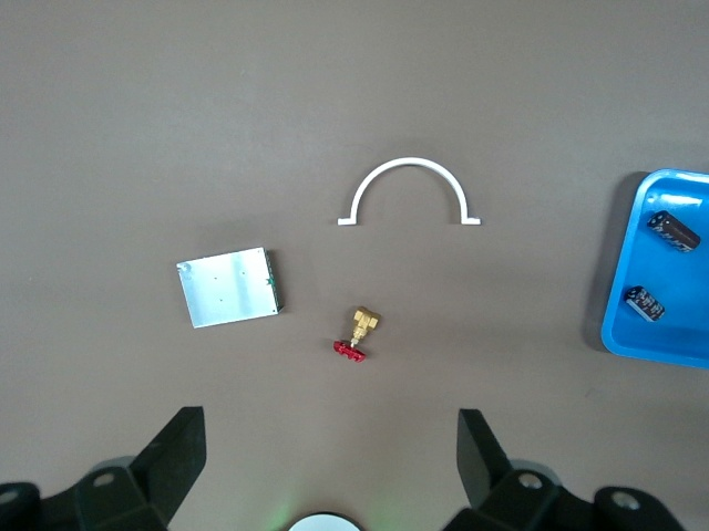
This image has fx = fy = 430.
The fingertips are 47.7 centimeters off the tabletop.
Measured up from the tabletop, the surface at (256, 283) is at 3.4 centimeters.
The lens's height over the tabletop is 62.8 centimeters.
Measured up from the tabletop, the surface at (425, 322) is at 0.0 centimeters.
